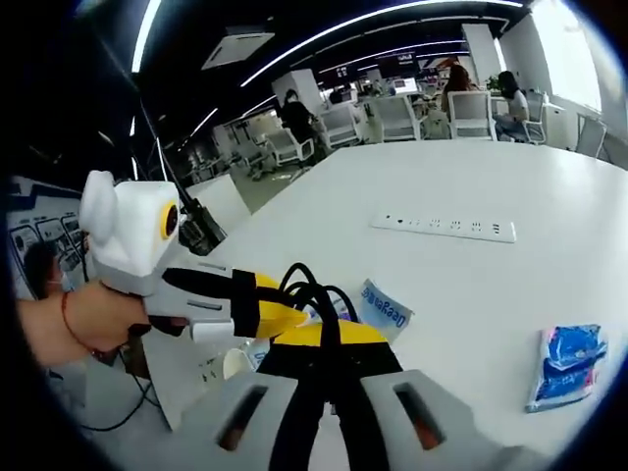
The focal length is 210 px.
**Question:** i need the depth for the spot at (x=406, y=305)
**Answer:** around 25cm

**Question:** Check whether the distance from the camera to the spot at (x=252, y=218) is below 100cm. Yes or no?
**Answer:** yes

**Question:** How far does the camera sit from the spot at (x=262, y=189)?
**Answer:** around 364cm

**Question:** Could you figure out which of the spot at (x=314, y=124) and the spot at (x=208, y=122) is farther away?
**Answer:** the spot at (x=208, y=122)

**Question:** Could you estimate how far the spot at (x=353, y=117) is from the camera?
**Answer:** around 256cm

**Question:** What's the z-distance of the spot at (x=337, y=142) from the camera?
**Answer:** around 275cm

